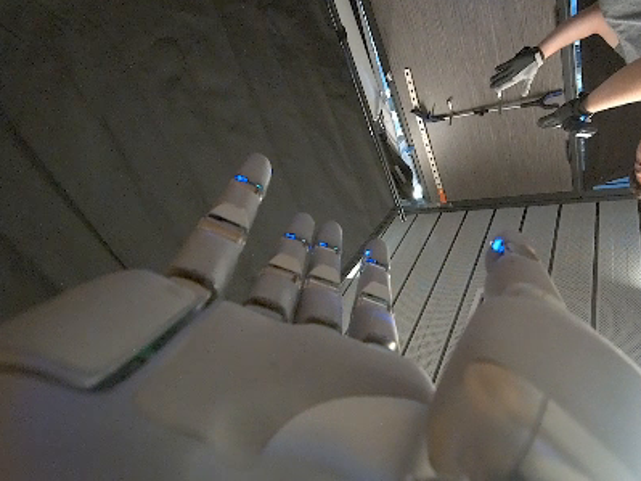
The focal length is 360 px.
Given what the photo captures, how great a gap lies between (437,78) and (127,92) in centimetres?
157.9

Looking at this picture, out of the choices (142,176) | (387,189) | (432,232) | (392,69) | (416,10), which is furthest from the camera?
(432,232)

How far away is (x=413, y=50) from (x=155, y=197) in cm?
156.7

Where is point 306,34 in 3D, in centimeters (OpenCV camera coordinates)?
(-2.9, -49.3, 94.5)

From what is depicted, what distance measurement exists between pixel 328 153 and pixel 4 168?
2.168 ft

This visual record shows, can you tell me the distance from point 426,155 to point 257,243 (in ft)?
5.156

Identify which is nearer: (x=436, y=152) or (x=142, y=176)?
(x=142, y=176)

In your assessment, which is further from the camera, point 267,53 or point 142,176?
point 267,53

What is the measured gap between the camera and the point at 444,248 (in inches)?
86.99

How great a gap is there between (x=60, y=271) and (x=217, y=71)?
0.440m

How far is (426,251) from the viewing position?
227.0cm

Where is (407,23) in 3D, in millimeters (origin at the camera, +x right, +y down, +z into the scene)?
(443, -1008, 1733)

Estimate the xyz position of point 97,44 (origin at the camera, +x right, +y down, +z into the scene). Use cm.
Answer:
(-34.5, -29.0, 64.8)

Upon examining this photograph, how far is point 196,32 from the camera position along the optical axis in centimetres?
75.4

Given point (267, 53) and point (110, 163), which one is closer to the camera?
point (110, 163)

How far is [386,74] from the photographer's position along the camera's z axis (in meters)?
1.956

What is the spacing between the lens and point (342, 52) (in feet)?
3.442

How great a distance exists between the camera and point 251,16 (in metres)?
0.835

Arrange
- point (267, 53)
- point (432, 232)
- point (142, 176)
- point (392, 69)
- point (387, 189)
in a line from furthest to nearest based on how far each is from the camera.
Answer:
1. point (432, 232)
2. point (392, 69)
3. point (387, 189)
4. point (267, 53)
5. point (142, 176)

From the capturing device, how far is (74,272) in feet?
2.165

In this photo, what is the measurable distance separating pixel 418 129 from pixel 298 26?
1.313m

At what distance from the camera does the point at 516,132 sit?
1768 millimetres

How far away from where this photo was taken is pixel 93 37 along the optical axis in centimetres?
64.2
